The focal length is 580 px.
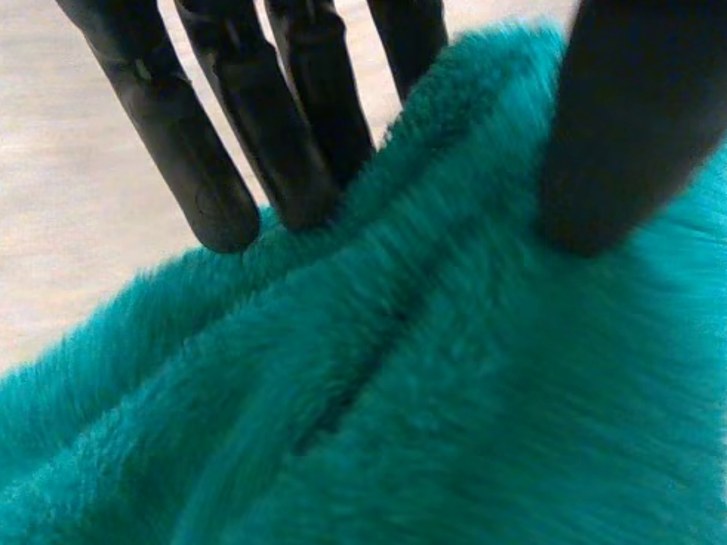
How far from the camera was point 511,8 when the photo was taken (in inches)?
33.23

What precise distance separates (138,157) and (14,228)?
0.433 ft

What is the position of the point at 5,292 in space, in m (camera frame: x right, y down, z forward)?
(-0.330, 0.018, 0.544)

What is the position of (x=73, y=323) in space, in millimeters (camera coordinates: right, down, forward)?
(-281, 49, 573)

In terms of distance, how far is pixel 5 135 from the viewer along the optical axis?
21.22 inches

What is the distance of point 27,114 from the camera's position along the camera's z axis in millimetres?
548

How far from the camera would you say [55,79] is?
55.7 centimetres

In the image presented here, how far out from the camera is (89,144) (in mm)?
574

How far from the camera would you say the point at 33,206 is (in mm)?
552

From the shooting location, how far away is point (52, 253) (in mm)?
562

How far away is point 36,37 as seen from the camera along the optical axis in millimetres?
549

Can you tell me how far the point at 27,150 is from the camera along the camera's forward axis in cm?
54.9

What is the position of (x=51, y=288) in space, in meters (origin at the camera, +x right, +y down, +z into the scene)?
(-0.297, 0.015, 0.563)
